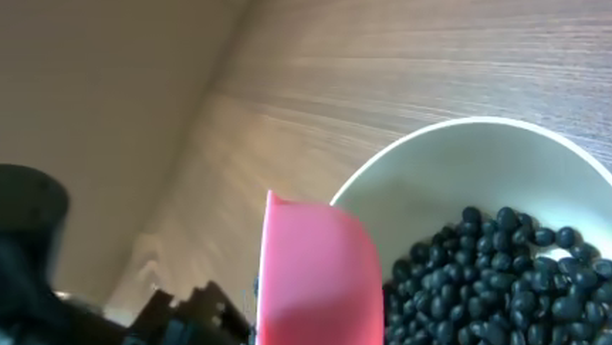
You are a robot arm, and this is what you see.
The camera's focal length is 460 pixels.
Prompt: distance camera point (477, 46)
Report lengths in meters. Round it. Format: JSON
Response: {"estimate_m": 0.36}

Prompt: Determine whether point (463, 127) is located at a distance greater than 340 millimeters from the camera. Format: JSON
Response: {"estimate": false}

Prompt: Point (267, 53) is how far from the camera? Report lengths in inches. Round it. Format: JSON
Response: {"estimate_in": 27}

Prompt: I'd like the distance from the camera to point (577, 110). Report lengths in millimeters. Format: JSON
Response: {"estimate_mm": 280}

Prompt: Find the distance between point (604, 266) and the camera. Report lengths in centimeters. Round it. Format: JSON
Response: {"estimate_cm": 19}

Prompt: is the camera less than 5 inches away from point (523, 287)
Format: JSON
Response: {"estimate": false}

